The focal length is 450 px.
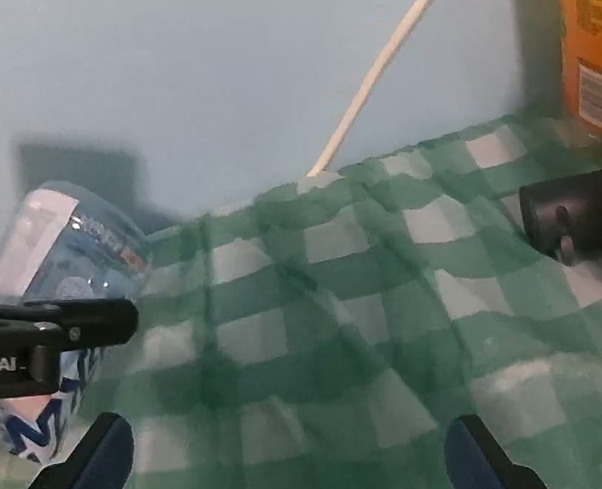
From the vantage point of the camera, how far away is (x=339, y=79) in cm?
26.5

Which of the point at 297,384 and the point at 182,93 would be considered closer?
the point at 297,384

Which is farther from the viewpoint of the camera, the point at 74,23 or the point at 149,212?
the point at 149,212

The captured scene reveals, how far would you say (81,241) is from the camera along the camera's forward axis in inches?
6.25

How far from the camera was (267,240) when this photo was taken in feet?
0.89

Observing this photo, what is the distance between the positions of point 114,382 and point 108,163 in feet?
0.47

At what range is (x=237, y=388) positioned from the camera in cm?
20.7

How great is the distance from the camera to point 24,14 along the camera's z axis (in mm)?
205

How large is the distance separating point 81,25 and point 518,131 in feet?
0.91

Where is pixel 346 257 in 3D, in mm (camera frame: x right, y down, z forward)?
(24, 7, 239)

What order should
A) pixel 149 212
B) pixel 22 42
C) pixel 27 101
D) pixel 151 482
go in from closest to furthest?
pixel 151 482
pixel 22 42
pixel 27 101
pixel 149 212

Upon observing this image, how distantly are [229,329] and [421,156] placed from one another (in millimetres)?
161

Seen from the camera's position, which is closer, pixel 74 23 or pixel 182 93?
pixel 74 23

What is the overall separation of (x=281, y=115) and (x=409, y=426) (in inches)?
7.78

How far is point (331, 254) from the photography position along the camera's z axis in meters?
0.24

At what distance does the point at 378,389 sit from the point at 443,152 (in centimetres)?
16.7

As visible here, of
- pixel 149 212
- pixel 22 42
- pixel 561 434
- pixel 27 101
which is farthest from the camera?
pixel 149 212

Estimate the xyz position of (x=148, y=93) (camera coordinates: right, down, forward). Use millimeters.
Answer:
(-91, -95, 256)

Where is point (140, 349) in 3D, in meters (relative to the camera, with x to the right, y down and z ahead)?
(-0.093, 0.059, 0.245)

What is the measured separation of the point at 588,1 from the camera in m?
0.17

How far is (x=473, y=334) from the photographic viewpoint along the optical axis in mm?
181

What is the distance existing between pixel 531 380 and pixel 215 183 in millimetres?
231

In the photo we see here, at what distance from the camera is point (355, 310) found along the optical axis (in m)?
0.21
